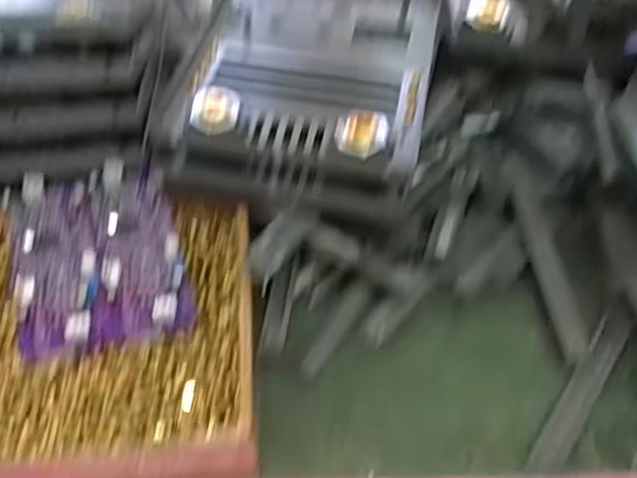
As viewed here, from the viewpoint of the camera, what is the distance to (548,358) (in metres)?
0.431

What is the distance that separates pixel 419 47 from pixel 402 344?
205 millimetres

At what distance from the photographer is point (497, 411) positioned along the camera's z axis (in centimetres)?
41.6

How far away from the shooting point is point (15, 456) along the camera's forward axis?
1.167 ft

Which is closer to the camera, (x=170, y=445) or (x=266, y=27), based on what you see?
(x=170, y=445)

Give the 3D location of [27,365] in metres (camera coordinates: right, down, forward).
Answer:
(-0.157, 0.068, 0.374)

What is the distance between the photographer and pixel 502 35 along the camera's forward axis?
48.8cm

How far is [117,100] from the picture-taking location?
0.421 meters

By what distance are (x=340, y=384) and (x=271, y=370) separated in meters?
0.042

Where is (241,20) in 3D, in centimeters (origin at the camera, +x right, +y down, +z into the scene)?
(-5.4, -15.2, 49.8)

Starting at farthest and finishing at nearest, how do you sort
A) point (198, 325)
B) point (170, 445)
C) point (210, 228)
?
point (210, 228) → point (198, 325) → point (170, 445)

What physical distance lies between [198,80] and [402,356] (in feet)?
0.702

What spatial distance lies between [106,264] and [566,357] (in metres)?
0.272

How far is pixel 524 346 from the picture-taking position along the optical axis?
0.437 m

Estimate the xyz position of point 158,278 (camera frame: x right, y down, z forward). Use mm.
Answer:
(-92, 23, 404)

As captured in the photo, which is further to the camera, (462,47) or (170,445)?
(462,47)

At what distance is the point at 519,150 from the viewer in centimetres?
50.5

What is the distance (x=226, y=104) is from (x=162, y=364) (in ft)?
0.508

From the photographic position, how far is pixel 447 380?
1.406 feet

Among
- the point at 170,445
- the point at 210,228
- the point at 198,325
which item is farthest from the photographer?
the point at 210,228

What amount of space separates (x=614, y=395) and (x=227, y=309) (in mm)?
228

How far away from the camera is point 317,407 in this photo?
16.38 inches

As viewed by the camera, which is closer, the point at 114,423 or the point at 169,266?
the point at 114,423
